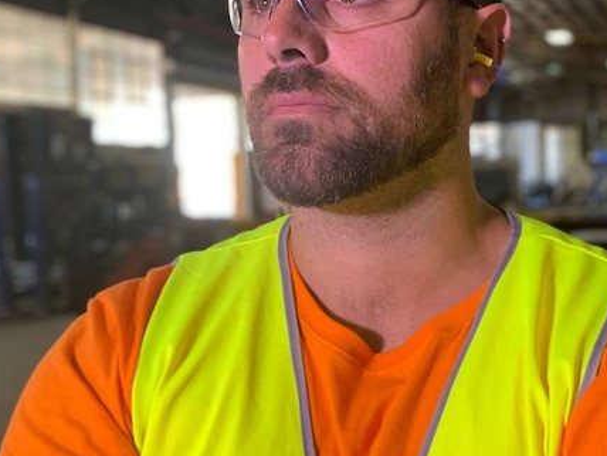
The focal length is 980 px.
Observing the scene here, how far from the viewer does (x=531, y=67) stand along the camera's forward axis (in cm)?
1718

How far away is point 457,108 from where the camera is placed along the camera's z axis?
3.85ft

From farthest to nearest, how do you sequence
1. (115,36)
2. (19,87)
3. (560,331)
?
(19,87), (115,36), (560,331)

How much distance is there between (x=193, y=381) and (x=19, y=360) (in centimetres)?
465

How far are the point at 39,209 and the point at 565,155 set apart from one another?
11.5 meters

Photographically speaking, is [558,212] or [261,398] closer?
[261,398]

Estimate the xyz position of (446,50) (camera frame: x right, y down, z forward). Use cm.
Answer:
(17, -21, 114)

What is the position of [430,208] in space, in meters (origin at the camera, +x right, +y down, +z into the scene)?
(0.16, -0.02, 1.19)

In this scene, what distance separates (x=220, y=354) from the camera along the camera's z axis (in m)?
1.11

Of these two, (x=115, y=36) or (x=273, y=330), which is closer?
(x=273, y=330)

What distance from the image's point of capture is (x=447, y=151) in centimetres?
119

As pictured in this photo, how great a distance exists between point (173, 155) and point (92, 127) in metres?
1.67

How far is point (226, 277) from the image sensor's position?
1218mm

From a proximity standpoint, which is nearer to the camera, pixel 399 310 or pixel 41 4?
pixel 399 310

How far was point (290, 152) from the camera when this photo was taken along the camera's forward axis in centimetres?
108

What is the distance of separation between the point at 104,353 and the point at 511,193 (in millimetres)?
9890

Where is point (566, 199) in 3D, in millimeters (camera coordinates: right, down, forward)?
(3010, -326, 11008)

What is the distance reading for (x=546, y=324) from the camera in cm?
108

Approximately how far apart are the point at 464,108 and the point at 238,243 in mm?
339

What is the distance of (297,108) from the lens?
3.54 feet

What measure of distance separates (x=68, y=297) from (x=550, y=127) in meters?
12.3

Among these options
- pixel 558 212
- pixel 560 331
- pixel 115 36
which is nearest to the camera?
pixel 560 331

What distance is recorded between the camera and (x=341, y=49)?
3.56 feet
